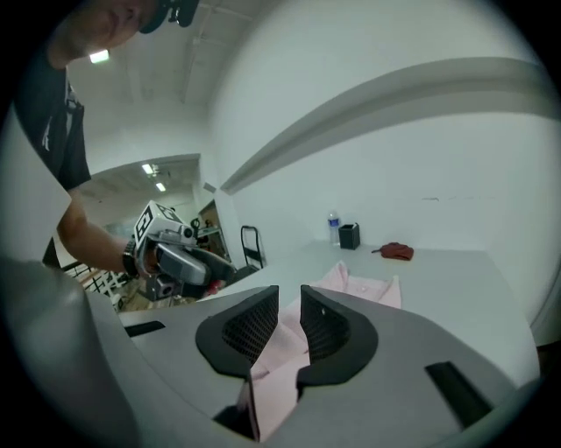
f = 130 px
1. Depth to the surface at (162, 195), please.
4.022 metres
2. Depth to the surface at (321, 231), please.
0.879 metres
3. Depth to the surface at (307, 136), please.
0.753 metres
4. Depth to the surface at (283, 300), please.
0.415 metres
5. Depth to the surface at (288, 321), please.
0.287 metres
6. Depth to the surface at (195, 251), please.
0.202 metres
